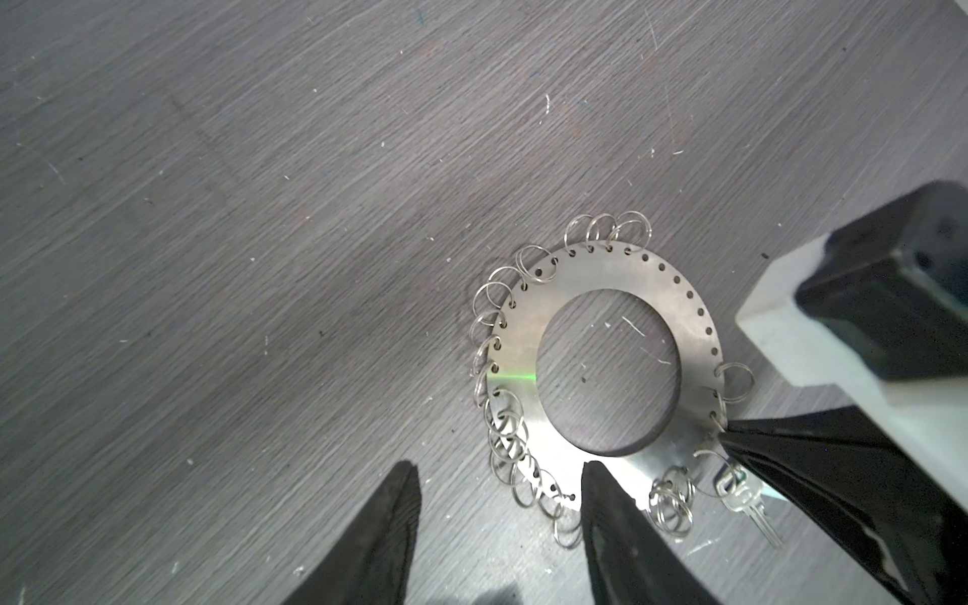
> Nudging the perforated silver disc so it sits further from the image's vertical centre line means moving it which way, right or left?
Right.
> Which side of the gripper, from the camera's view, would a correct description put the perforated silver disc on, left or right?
Right.
